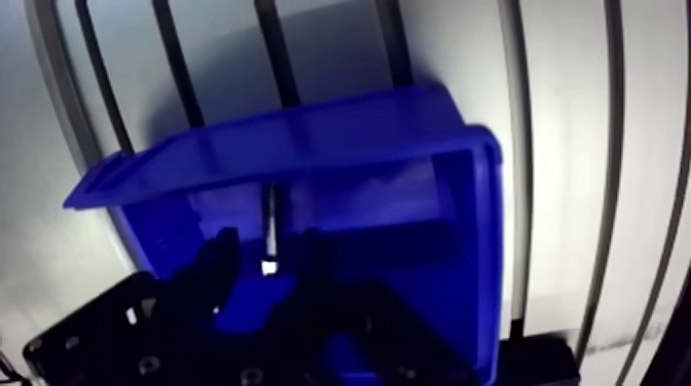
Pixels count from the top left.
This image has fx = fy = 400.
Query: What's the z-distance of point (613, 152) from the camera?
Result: Roughly 16.3 centimeters from the viewpoint.
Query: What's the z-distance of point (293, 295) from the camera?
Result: Roughly 11.6 centimeters from the viewpoint.
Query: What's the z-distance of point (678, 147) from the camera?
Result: Roughly 14.6 centimeters from the viewpoint.
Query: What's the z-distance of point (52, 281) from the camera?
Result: Roughly 25.1 centimeters from the viewpoint.
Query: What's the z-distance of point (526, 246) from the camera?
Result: Roughly 19.4 centimeters from the viewpoint.
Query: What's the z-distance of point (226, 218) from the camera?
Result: Roughly 20.2 centimeters from the viewpoint.
